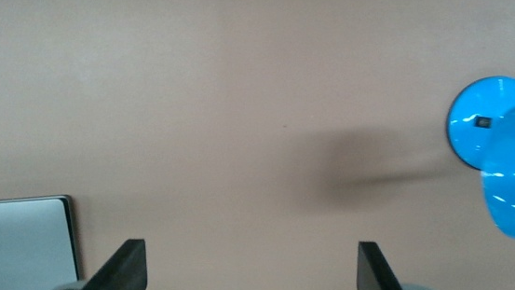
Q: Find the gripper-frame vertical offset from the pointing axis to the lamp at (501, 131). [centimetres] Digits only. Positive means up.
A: 3.2
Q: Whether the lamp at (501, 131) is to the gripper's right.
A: yes
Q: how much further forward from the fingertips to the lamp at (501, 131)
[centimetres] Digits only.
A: 14.4
